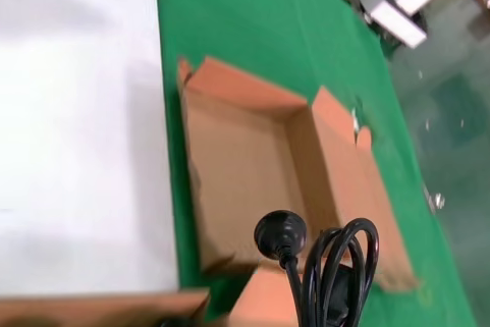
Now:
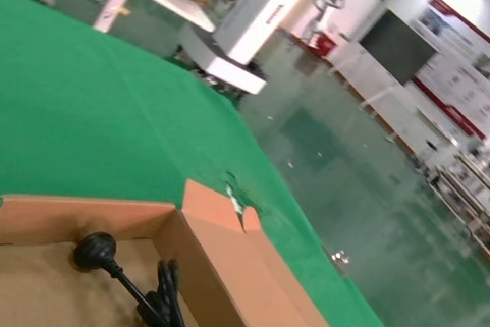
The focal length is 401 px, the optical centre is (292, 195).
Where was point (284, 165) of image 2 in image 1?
[422, 127]
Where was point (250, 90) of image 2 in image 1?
[408, 42]
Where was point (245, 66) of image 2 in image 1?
[409, 16]
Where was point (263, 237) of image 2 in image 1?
[370, 157]
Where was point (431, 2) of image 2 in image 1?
out of view
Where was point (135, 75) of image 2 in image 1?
[304, 0]
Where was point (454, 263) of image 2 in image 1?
out of view
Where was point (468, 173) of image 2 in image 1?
out of view
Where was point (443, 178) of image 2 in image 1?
out of view
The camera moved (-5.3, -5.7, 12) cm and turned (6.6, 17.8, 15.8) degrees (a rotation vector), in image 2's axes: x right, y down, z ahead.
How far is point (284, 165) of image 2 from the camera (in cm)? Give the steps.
In image 1: (422, 127)
Lens distortion: small
Without the rotation = (422, 127) rotated by (-6.6, -17.8, -15.8) degrees = (278, 161)
Disparity in x = 278 - 284 = -6 px, too small to triangulate
Depth by eye ≈ 330.8 cm
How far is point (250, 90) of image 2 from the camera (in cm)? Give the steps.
In image 1: (408, 42)
Lens distortion: small
Without the rotation = (408, 42) rotated by (-6.6, -17.8, -15.8) degrees = (243, 88)
Disparity in x = 243 - 250 = -7 px, too small to triangulate
Depth by eye ≈ 311.5 cm
